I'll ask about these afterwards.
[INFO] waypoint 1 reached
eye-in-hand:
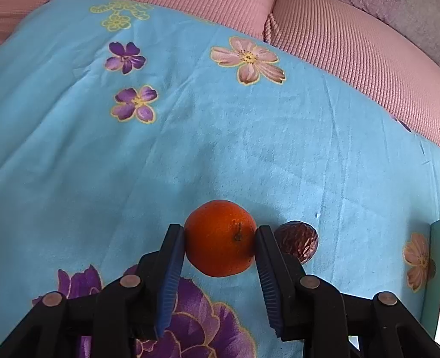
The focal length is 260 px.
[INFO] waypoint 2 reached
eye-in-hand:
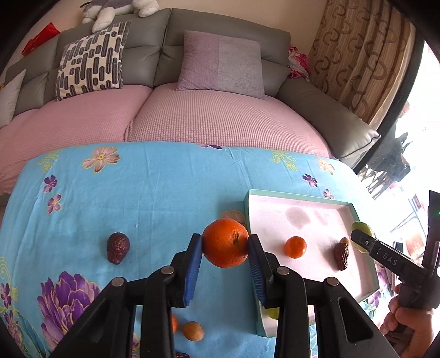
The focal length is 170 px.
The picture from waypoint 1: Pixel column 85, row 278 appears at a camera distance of 15 cm.
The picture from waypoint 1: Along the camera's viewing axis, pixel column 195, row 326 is 15 cm out.
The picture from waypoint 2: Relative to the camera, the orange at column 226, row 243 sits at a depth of 11 cm.
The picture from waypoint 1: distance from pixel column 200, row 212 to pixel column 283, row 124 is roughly 16 cm
